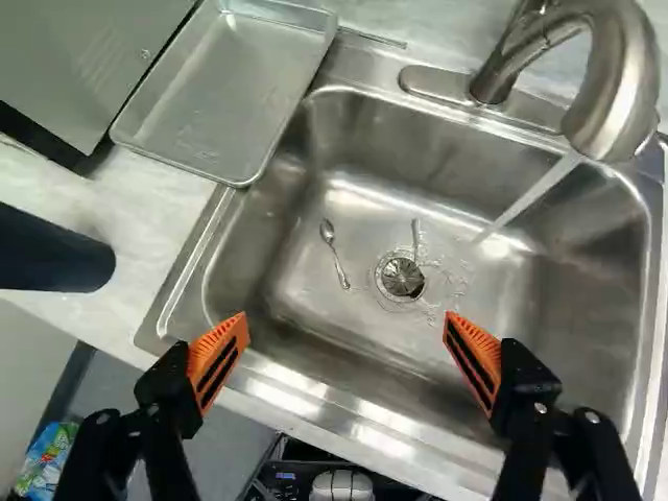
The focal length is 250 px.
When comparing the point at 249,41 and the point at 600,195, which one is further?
the point at 249,41

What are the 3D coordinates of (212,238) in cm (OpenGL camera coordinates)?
(-16.9, 2.9, -31.3)

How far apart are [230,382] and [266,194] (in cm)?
24.5

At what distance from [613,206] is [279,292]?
21.66 inches

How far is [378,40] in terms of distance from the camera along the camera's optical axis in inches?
14.79

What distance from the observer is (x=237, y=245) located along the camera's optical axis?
0.329 m

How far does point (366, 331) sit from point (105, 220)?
17.32 inches

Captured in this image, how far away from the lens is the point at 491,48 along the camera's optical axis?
0.347 metres

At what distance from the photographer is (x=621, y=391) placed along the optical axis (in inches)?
10.49

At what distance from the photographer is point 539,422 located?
0.310 ft

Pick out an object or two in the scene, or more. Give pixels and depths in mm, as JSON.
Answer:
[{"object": "drain", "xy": [403, 277], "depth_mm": 506}, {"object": "basin", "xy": [355, 157], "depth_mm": 470}]

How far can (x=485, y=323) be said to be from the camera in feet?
1.549

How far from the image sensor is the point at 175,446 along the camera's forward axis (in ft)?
0.289

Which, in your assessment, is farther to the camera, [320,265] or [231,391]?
[320,265]

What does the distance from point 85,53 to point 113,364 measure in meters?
1.180

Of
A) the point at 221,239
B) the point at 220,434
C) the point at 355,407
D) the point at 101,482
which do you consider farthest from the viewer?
the point at 220,434

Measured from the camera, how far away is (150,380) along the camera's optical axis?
0.344ft

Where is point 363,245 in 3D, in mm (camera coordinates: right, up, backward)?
(41, 31, -516)
